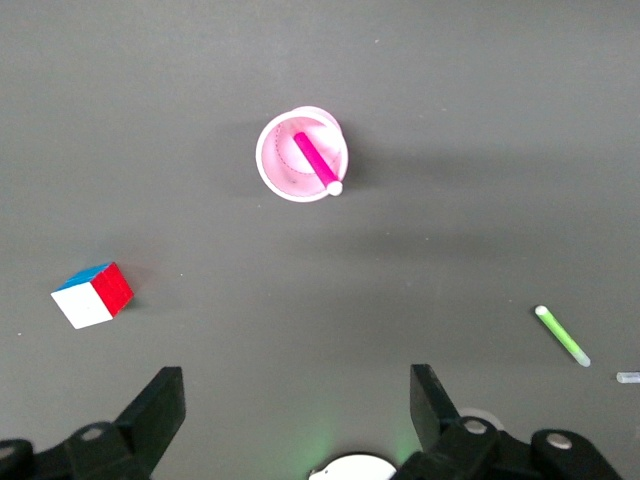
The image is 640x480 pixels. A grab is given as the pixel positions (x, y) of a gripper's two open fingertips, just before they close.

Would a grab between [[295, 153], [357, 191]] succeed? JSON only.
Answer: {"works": true}

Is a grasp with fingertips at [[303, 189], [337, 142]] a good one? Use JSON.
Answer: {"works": false, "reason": "blocked"}

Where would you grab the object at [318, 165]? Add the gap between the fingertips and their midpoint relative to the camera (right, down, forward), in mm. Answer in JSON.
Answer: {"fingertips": [[298, 153], [358, 183]], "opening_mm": 69, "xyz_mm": [6, -78, 401]}

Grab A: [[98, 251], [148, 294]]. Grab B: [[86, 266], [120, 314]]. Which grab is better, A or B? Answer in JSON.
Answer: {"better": "B", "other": "misses"}

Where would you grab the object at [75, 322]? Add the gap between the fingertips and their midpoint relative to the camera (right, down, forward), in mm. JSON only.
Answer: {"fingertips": [[75, 270], [122, 313]], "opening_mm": 85, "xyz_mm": [-310, 67, 534]}

